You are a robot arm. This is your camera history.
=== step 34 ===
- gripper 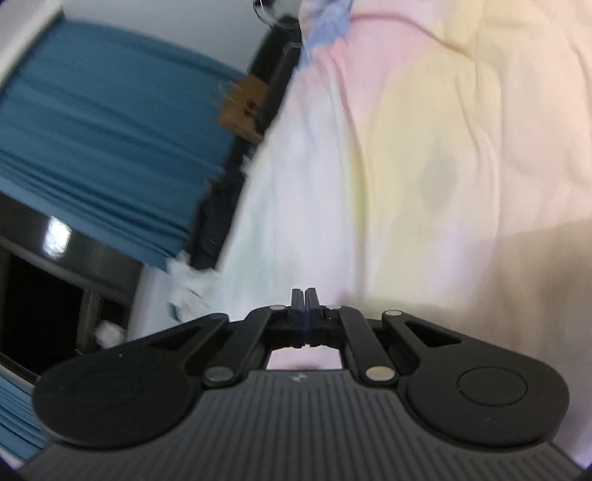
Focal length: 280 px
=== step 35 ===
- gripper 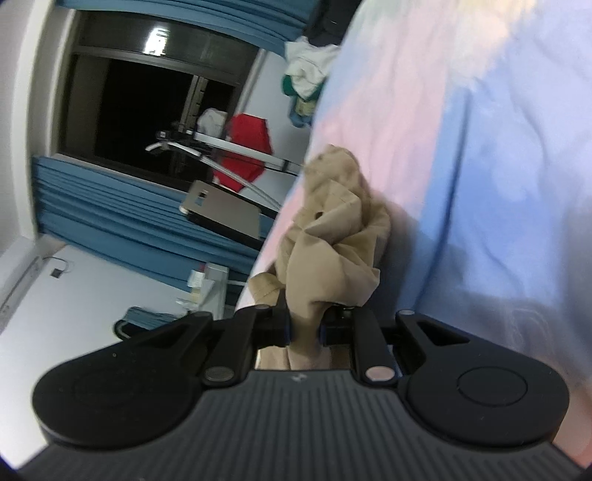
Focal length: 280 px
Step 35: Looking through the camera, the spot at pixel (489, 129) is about 0.156 m away.
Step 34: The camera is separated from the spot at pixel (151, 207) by 1.118 m.
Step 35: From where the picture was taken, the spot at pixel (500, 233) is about 0.134 m away.
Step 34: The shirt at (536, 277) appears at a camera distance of 0.071 m.
